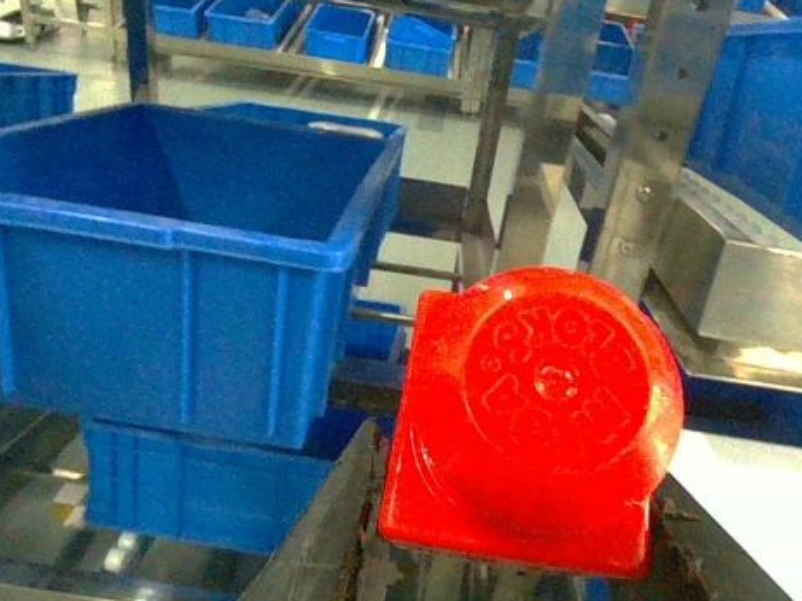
Operator: The red one-stud block seen at (540, 427) width?
Robot: ~3.0 cm.
Operator: Please report the distance between the lens and the red one-stud block seen at (540, 427).
Robot: ~7.2 cm.
